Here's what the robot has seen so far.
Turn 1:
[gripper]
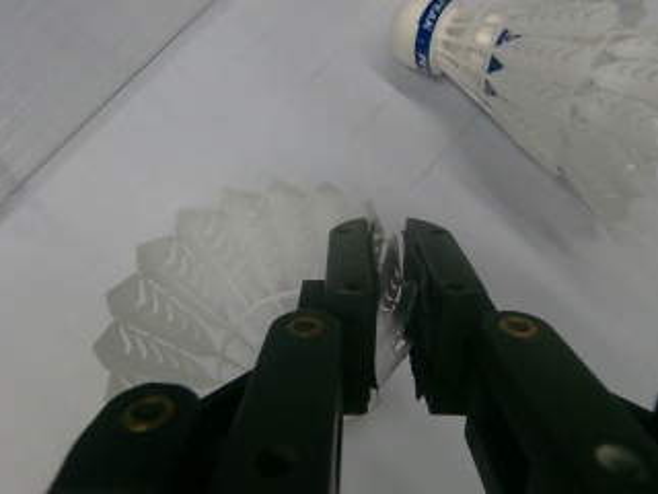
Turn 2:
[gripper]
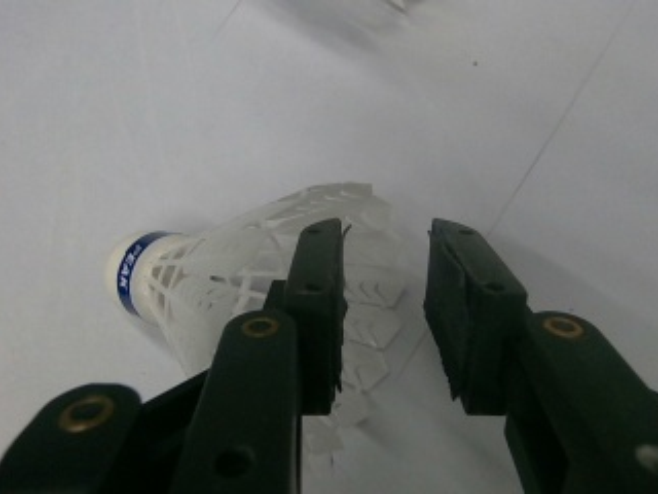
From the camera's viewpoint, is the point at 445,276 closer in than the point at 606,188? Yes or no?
yes
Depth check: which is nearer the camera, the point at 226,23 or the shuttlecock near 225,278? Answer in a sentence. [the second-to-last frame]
Checking the point at 226,23 against the shuttlecock near 225,278, the one with less depth is the shuttlecock near 225,278.
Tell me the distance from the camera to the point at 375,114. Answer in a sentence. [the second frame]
The picture puts the point at 375,114 at a depth of 14.1 cm.
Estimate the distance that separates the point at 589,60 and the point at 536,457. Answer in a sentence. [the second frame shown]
The straight-line distance between the point at 589,60 and the point at 536,457 is 11.8 cm.
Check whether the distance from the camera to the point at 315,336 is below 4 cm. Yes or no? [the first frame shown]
no
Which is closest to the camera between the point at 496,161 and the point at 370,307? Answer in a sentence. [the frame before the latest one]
Of the point at 496,161 and the point at 370,307, the lower depth value goes to the point at 370,307.
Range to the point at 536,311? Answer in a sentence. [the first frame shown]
The camera is separated from the point at 536,311 by 14.9 cm.
